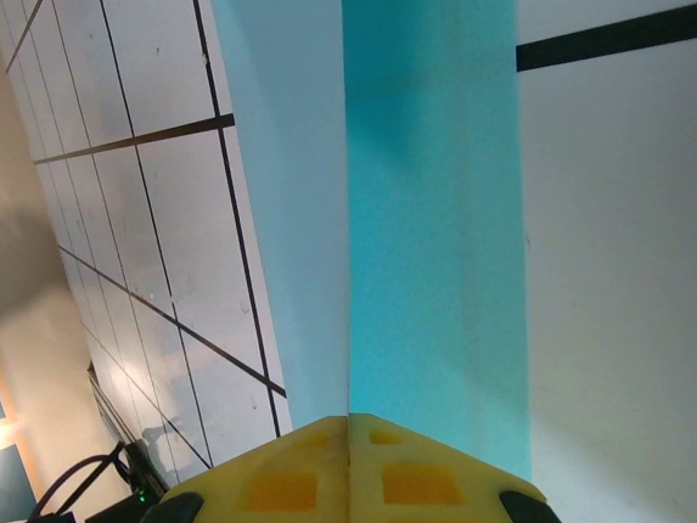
The spot at pixel x=690, y=510 is how far from the camera? -> Looks like 7.6cm.
The spot at pixel x=310, y=184 is how far from the camera? -> Looks like 12.9cm.
The spot at pixel x=354, y=41 is how far from the camera? -> Looks like 10.3cm.
The spot at pixel x=198, y=398 is how far from the camera? -> Looks like 27.5cm.
The spot at pixel x=414, y=377 is how far from the camera? -> Looks like 11.7cm.
The spot at pixel x=305, y=364 is how far from the camera? -> Looks like 15.9cm.
the camera and the spot at pixel x=209, y=7 less than 9cm apart? Reply YES or NO. -> NO
